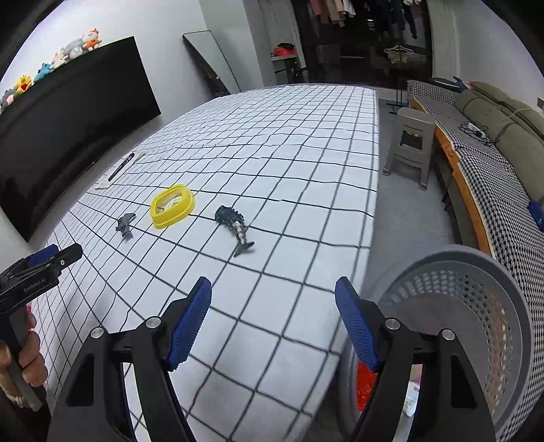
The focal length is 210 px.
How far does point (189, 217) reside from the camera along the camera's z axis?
0.859 feet

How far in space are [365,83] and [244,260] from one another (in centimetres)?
376.8

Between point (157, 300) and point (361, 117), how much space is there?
511mm

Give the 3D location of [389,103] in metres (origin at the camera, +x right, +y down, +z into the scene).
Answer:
(1.893, -2.084, 2.532)

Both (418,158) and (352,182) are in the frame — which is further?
(418,158)

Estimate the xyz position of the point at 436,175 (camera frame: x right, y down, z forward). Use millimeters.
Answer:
(1340, -466, 1275)

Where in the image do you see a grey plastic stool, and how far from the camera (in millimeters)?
[410, 143], 1171 millimeters

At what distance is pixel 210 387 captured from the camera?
0.122 metres

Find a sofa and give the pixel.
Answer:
[493, 153]

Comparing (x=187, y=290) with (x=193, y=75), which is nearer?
(x=187, y=290)

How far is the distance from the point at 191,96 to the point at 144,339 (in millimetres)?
2261

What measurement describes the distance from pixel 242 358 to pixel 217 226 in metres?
0.149

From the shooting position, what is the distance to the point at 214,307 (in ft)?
0.559

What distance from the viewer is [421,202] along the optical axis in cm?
114.2

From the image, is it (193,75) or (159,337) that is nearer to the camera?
(159,337)

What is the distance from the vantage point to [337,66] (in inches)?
98.73

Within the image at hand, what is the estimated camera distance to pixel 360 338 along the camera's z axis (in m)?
0.074

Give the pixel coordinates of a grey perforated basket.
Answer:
(476, 306)

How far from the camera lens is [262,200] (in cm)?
25.2

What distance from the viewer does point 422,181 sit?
3.997 ft
